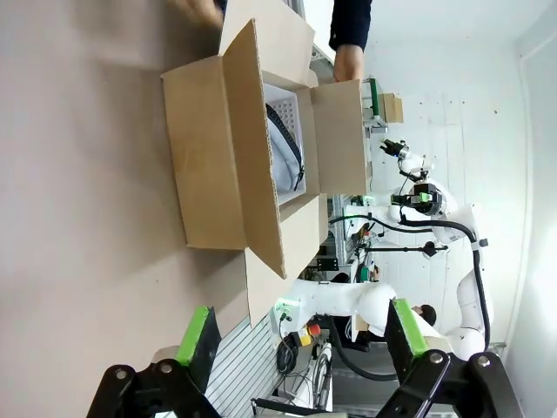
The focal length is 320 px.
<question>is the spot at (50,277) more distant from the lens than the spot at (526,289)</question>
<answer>No</answer>
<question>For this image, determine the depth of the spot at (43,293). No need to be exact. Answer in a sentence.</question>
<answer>Along the camera's viewing axis, the spot at (43,293) is 24 cm out.</answer>
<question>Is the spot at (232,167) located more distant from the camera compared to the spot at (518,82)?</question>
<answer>No</answer>
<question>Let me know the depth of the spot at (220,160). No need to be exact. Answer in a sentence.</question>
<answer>The range from the camera to the spot at (220,160) is 38 cm.</answer>
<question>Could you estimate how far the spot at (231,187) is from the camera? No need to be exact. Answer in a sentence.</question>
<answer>The scene depth at the spot at (231,187) is 38 cm.</answer>
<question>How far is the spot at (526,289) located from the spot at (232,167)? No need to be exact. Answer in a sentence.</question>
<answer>A straight line from the spot at (526,289) to the spot at (232,167) would be 378 cm long.</answer>
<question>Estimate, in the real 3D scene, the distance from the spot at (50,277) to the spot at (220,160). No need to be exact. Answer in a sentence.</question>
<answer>Between the spot at (50,277) and the spot at (220,160), the distance is 24 cm.</answer>
